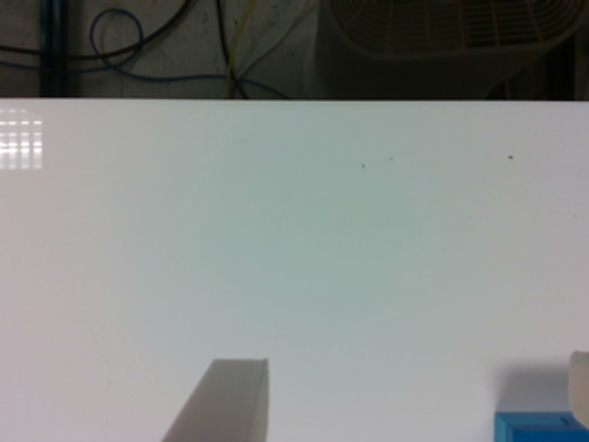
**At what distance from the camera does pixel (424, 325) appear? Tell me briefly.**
Approximately 33 cm.

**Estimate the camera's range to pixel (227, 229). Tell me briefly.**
It's 33 cm away.

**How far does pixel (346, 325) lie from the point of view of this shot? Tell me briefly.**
Approximately 33 cm.

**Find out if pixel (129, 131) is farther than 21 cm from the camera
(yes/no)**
Yes.

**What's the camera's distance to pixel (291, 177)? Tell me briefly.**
33 cm.

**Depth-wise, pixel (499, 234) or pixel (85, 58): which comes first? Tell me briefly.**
That would be pixel (499, 234).

